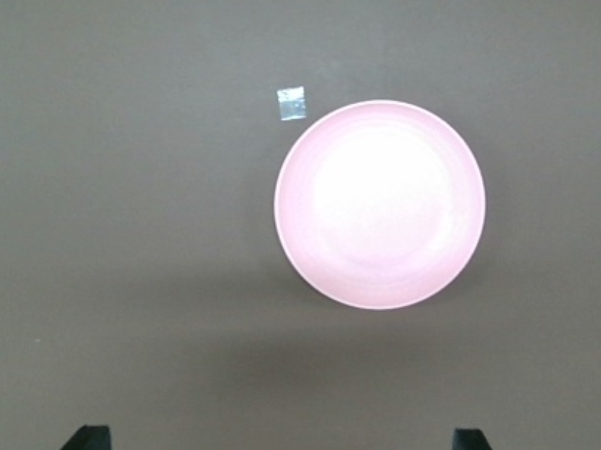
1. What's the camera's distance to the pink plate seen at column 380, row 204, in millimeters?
553 millimeters or so.
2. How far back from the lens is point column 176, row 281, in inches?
Around 22.8 inches.
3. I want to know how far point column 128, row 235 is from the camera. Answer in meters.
Its depth is about 0.575 meters.
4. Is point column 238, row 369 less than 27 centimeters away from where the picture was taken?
no
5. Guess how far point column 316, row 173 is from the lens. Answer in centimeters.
The camera is 55.1 centimeters from point column 316, row 173.
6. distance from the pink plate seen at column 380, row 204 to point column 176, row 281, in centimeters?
Somewhere around 21.5 centimeters.
